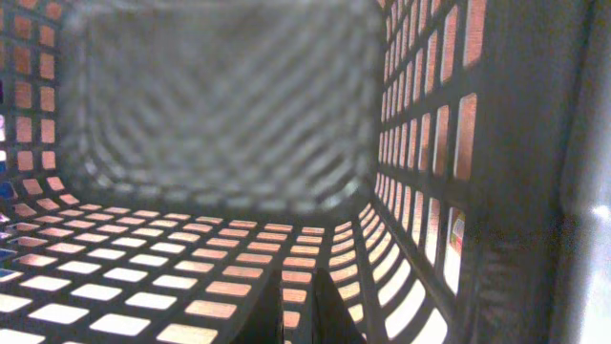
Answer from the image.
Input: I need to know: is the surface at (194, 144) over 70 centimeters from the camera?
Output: no
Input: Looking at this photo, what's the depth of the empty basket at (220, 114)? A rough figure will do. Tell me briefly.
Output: It's 35 centimeters away.
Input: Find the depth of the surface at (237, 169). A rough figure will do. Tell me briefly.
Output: 35 centimeters.
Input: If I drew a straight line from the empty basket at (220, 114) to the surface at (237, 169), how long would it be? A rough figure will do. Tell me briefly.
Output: I'd say 7 centimeters.
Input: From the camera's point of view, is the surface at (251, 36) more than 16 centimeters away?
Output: yes
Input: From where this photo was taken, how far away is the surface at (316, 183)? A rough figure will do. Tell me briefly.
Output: The camera is 34 centimeters from the surface at (316, 183).
